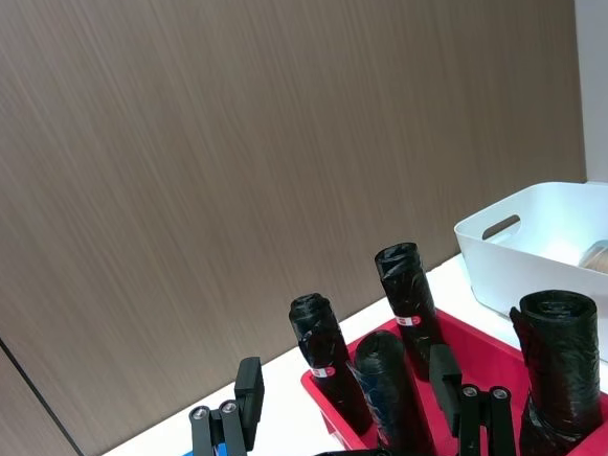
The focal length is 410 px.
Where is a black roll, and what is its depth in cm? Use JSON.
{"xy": [382, 373], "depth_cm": 27.9}
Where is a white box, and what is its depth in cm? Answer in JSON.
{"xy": [531, 256], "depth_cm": 43.7}
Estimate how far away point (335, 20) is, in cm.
55.4
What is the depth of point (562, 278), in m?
0.413
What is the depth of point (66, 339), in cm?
47.8
